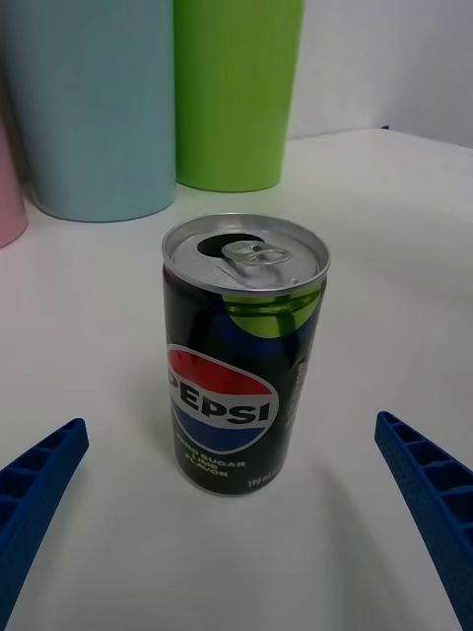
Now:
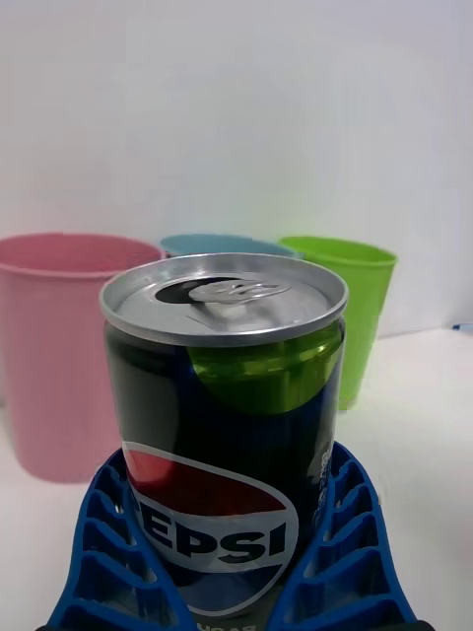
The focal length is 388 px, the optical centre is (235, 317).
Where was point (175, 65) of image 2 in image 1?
out of view
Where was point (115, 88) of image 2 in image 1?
out of view
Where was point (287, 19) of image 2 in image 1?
out of view
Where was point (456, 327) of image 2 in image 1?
[385, 128]
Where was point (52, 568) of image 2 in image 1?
out of view
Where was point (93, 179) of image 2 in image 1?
out of view
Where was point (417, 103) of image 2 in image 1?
out of view
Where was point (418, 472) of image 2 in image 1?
[351, 225]
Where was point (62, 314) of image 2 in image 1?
out of view
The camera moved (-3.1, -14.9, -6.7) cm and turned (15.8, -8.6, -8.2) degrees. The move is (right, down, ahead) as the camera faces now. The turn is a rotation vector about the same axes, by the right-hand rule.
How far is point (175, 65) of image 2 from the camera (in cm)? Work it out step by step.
In image 1: out of view, so can't triangulate
Estimated depth: about 43.2 cm
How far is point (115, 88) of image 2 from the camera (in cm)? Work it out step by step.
In image 1: out of view, so can't triangulate
Estimated depth: about 41.5 cm
